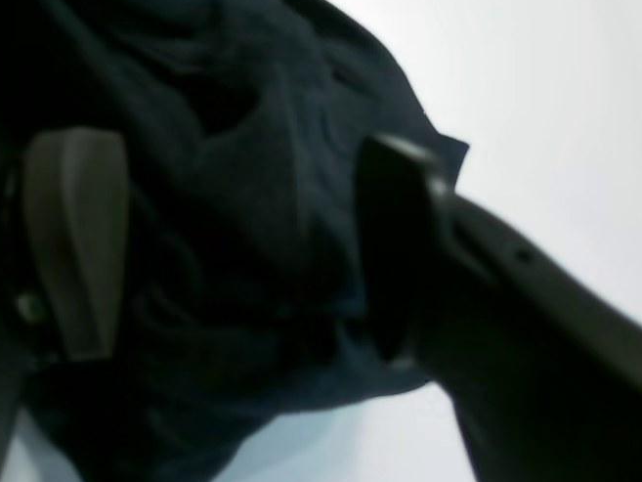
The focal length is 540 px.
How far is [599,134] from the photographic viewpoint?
26.4 centimetres

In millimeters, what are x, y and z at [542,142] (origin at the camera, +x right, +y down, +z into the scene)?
(95, -44, 251)

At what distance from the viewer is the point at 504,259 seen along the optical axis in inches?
3.07

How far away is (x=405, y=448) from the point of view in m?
0.200

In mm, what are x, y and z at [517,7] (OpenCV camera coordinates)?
(91, -111, 264)

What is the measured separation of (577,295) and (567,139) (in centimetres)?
20.5

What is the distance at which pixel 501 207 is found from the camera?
0.235 meters

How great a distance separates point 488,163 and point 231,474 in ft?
0.524

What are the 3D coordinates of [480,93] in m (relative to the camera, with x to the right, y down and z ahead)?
(0.068, -0.065, 0.245)

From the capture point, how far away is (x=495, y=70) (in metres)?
0.251

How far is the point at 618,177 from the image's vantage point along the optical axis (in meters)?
0.262

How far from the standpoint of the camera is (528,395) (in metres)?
0.074

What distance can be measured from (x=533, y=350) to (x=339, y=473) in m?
0.135

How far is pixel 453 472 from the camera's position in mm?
204

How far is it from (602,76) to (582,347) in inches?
9.77

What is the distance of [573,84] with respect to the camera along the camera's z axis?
0.869 feet

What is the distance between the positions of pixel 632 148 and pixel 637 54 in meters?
0.053

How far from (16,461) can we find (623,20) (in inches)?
12.91
